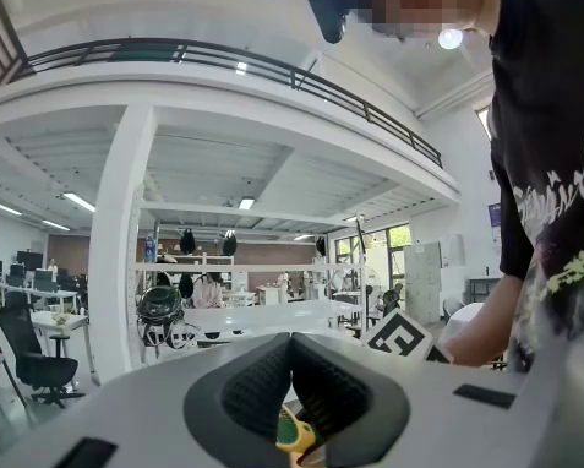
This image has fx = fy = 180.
> What's the distance to point 251,124 from the camera position?
Approx. 152 centimetres.
> Farther one, point 170,223 or point 409,140?
Point 409,140.
> Let me check the distance from point 293,167 to point 311,145.
Approx. 86 centimetres.
> Depth reading at point 222,260?
Approx. 598 centimetres.
> point 293,167 further than 600 centimetres from cam
(Y/N)
N.
> Which is the closer of the two, point 311,145 or point 371,185?
Point 311,145.
